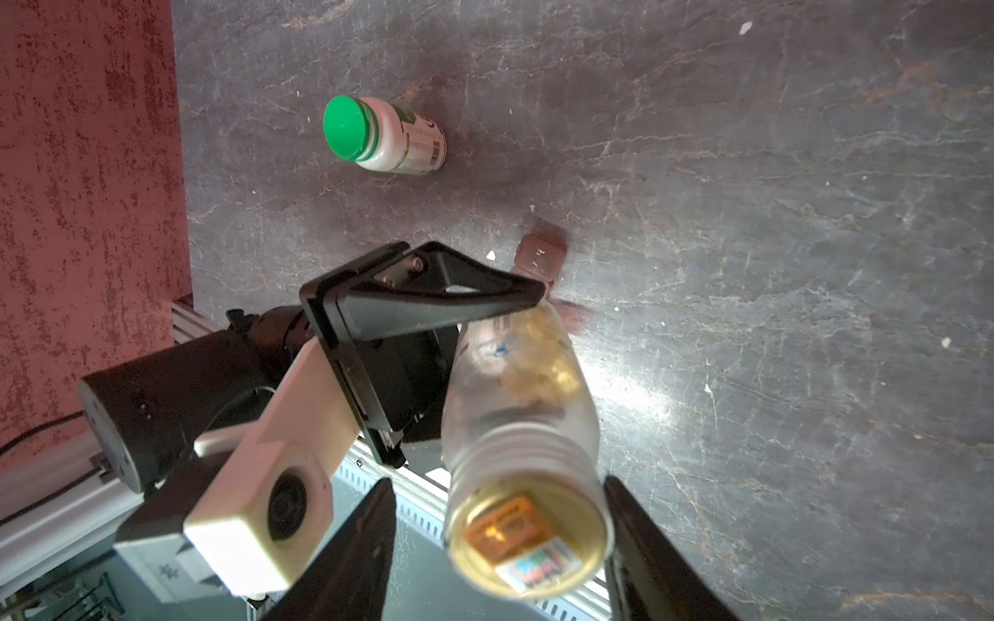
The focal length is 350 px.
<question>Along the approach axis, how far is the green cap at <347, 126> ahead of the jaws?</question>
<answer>217 mm</answer>
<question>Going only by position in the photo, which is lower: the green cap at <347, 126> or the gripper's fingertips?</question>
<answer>The gripper's fingertips</answer>
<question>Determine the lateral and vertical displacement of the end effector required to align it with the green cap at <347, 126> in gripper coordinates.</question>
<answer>Left: 100 mm; up: 80 mm</answer>
